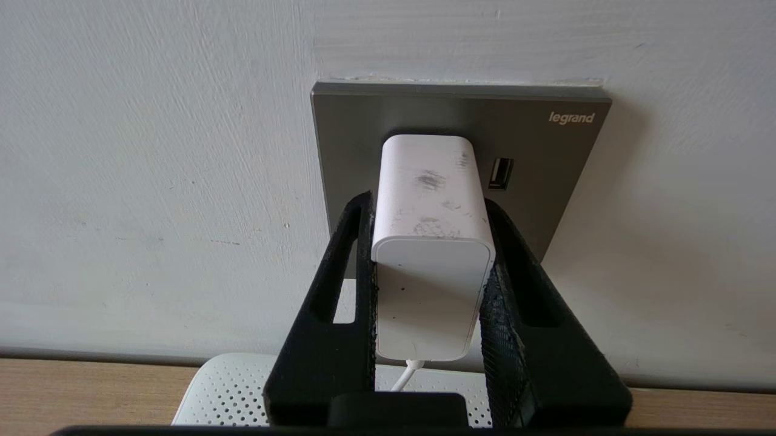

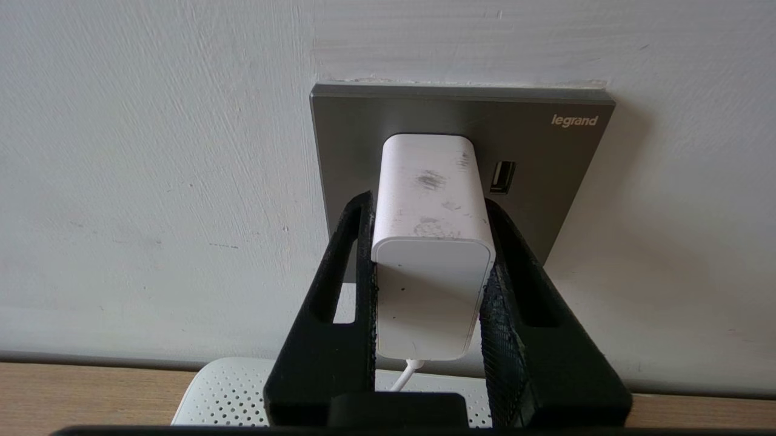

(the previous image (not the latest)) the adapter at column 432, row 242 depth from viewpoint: 3.7 inches
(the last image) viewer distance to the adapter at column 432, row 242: 3.6 inches
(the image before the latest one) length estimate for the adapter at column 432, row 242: 2.8 inches
